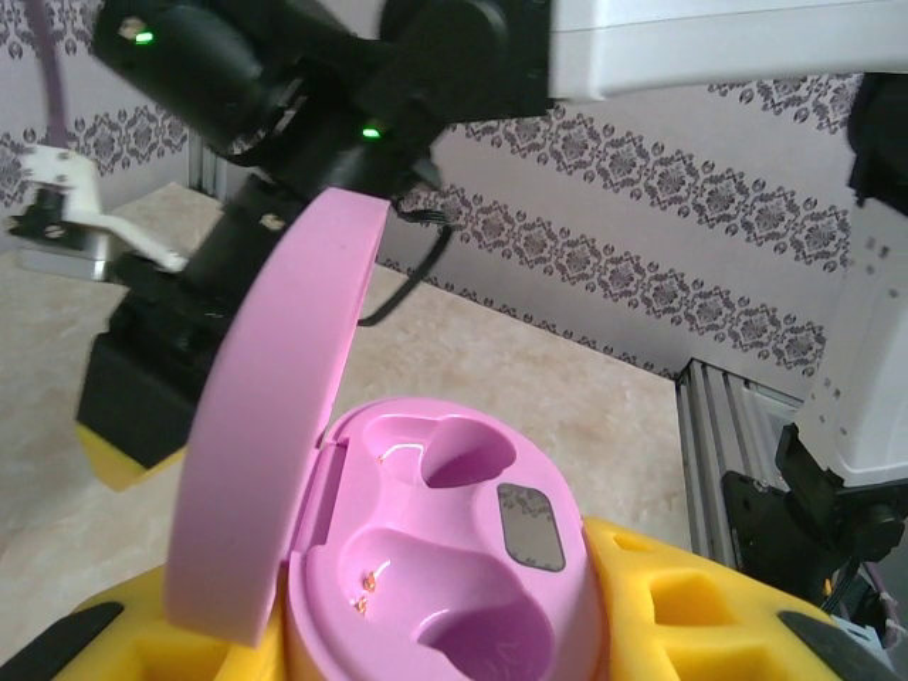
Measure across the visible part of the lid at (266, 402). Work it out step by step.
True span ~ 5.3 cm
Edges: (197, 629), (331, 191)
Span in pixels = sqrt((331 - 197)**2 + (629 - 191)**2) = 458 px
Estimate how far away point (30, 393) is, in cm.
42.2
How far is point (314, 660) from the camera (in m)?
0.06
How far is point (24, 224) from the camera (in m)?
0.23
